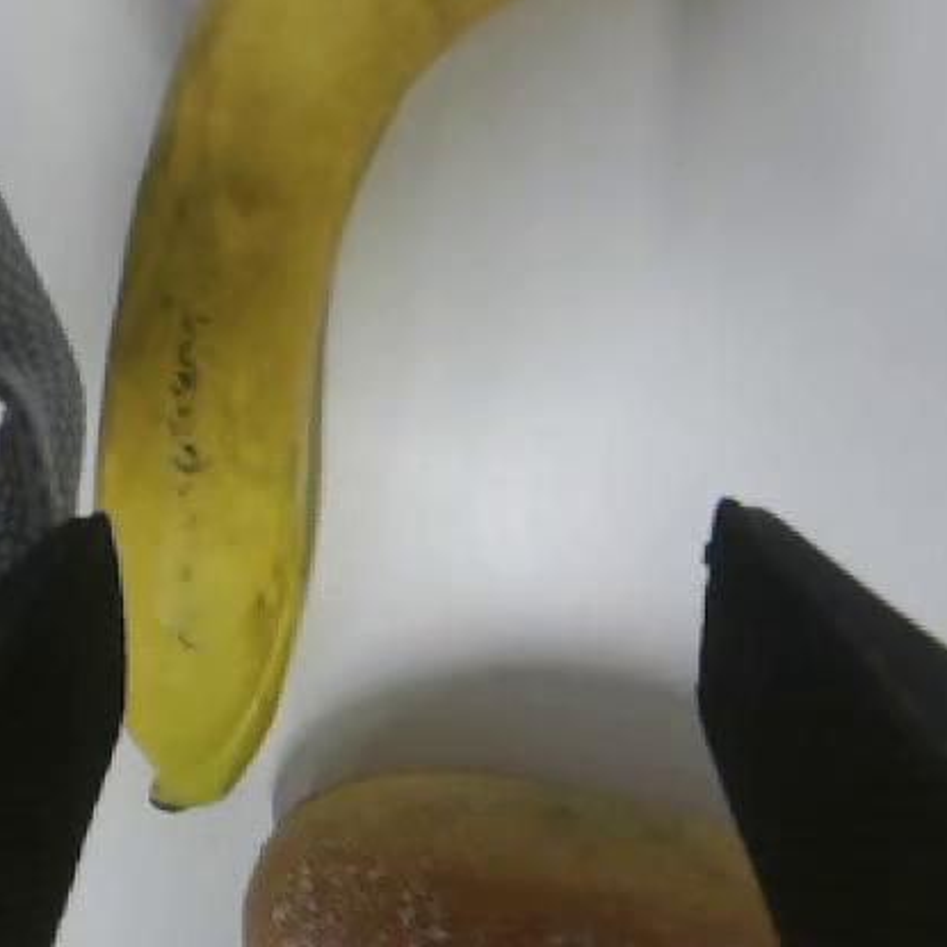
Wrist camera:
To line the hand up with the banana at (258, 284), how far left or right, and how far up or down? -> It needs 2.2 cm left and 1.3 cm up.
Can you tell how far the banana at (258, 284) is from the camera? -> Close to 17.1 cm.
